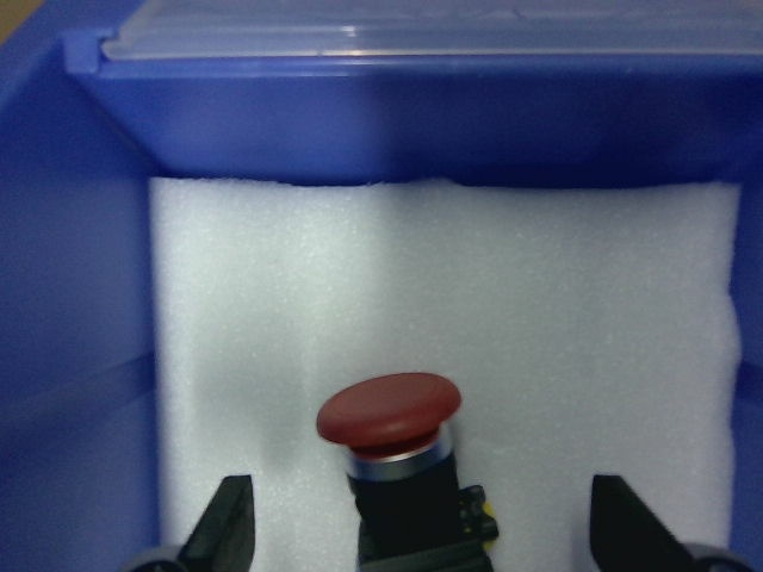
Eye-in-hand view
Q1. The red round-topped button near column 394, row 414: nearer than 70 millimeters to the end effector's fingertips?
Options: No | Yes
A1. Yes

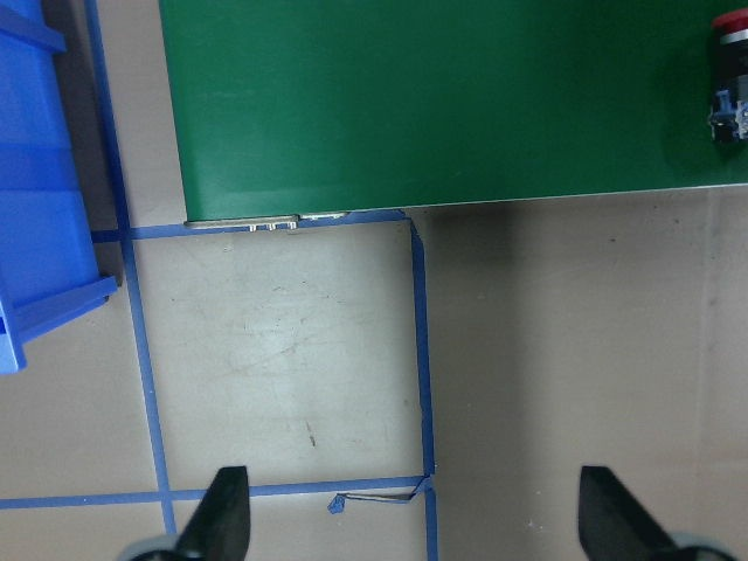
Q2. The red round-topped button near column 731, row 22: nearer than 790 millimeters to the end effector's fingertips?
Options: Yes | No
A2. Yes

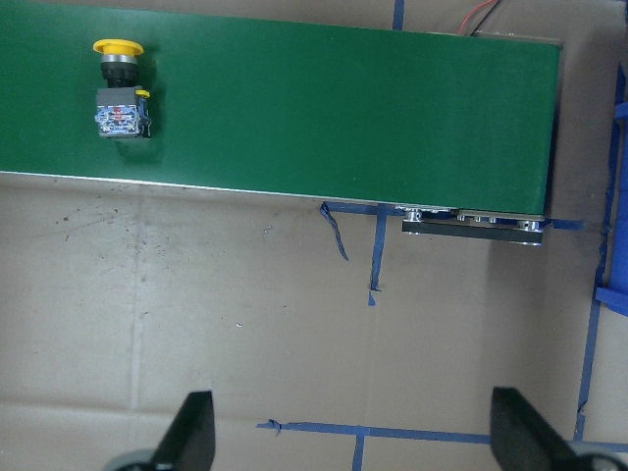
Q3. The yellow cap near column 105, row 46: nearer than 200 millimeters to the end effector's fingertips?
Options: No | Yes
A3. No

